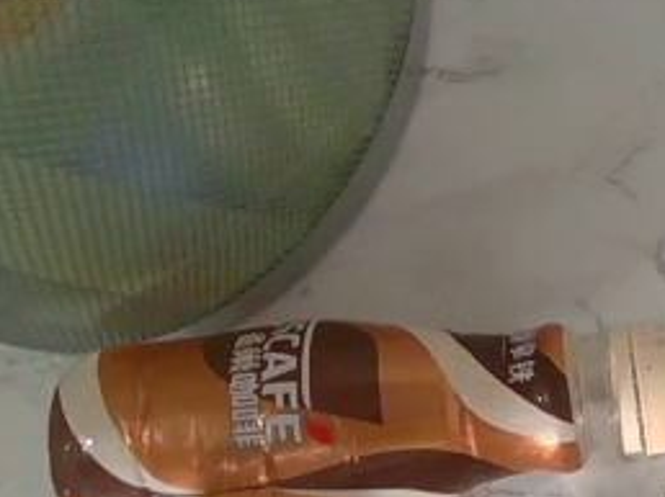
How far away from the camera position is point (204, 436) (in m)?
0.25

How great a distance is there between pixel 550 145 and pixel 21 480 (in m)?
0.21

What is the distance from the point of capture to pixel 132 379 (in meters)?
0.26

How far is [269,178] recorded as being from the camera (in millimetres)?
275

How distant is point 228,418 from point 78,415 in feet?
0.14

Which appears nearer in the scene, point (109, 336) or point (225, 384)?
point (225, 384)

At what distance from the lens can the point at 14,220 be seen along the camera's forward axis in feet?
0.75

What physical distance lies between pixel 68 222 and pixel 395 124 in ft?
0.39

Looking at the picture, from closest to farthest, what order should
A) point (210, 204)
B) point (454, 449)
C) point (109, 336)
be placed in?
point (454, 449)
point (210, 204)
point (109, 336)

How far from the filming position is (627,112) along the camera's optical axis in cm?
29.2

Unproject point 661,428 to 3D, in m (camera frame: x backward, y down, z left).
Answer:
(-0.234, 0.042, -0.077)

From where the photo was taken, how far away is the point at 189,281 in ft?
0.94

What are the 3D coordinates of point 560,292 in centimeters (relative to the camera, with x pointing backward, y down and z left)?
(-28.3, 1.3, -6.4)

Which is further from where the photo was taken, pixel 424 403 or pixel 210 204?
pixel 210 204

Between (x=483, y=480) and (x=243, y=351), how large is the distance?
0.07 m

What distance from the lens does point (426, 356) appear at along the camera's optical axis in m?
0.25

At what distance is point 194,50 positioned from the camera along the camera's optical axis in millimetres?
229

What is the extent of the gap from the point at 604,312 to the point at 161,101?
131 mm

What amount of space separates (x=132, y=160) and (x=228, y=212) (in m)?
0.04

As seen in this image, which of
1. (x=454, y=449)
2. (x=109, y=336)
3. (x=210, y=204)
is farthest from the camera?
(x=109, y=336)

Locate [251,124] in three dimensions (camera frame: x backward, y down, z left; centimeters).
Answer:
(-25.7, -3.0, 2.0)

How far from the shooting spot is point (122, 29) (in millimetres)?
210

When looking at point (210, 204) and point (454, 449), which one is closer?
point (454, 449)
